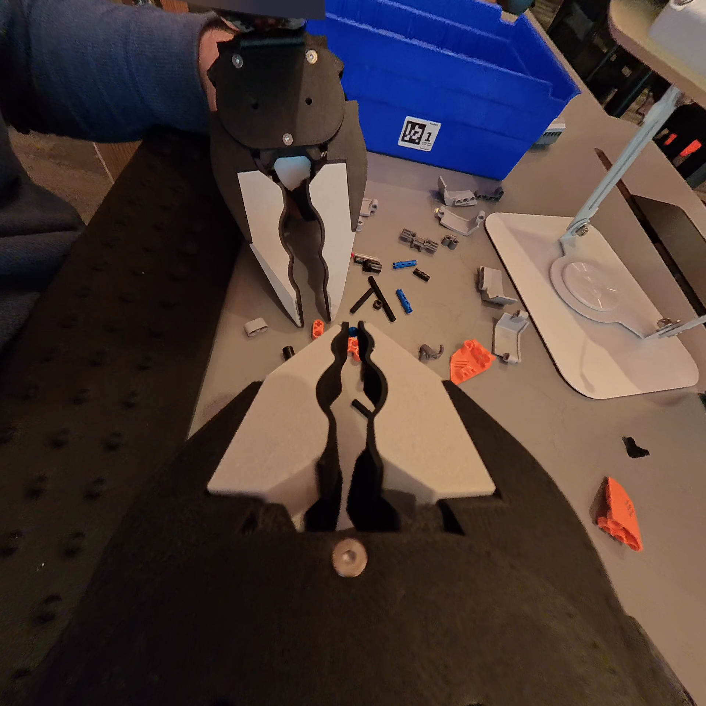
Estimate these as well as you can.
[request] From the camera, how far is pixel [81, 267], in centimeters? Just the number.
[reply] 18.8
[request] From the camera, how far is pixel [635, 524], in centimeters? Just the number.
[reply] 19.6
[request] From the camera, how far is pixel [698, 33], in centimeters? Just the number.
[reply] 17.5
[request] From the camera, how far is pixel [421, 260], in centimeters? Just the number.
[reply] 28.7
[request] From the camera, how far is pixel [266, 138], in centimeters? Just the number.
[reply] 17.3
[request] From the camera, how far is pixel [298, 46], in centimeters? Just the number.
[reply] 16.2
